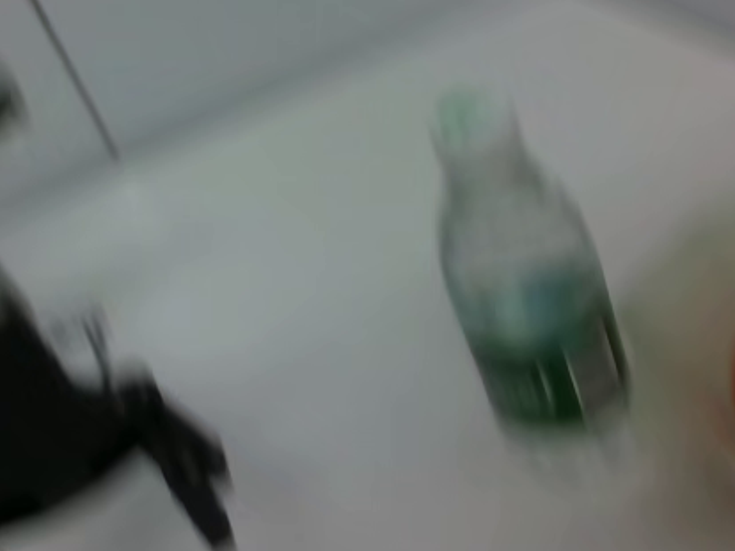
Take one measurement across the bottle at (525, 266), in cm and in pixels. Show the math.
Physical span: about 5.9 cm
Edges: (449, 296), (592, 241)
Span in the image = sqrt((592 - 449)^2 + (296 - 241)^2) = 153 px
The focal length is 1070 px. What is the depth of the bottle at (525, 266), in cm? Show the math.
Depth = focal length * physical span / span in the image = 1070 * 5.9 / 153 = 41.3 cm
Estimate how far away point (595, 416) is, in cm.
44.0
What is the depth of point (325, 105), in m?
0.796
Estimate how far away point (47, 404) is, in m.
0.383
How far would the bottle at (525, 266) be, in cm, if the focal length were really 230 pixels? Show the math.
Depth = focal length * physical span / span in the image = 230 * 5.9 / 153 = 8.9 cm
